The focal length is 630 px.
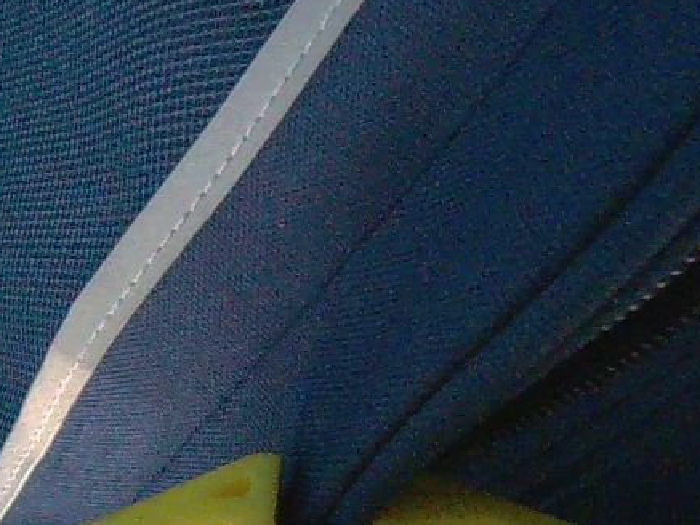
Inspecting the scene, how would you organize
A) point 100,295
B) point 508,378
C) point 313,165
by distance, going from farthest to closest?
1. point 100,295
2. point 313,165
3. point 508,378

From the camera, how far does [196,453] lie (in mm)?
117

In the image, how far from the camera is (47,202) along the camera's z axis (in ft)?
0.46

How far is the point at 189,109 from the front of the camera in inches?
4.54

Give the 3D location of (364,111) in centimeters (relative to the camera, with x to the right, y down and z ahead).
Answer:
(0.2, -2.3, 9.6)

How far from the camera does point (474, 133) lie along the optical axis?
0.09 m

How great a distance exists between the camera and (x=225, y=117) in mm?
111

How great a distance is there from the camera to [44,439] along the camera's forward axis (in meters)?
0.14

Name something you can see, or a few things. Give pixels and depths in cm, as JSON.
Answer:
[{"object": "backpack fabric", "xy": [327, 346], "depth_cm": 9.8}]

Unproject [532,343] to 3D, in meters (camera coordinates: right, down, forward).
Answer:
(0.021, 0.009, 0.072)

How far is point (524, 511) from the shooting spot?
0.07 metres

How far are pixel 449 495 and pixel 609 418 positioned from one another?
0.02 meters

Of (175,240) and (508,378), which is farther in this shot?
(175,240)

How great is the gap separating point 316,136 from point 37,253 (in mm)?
80

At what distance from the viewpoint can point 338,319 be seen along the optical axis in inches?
3.87

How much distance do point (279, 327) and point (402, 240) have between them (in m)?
0.03

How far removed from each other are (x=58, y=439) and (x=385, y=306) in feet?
0.30

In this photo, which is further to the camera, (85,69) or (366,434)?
(85,69)
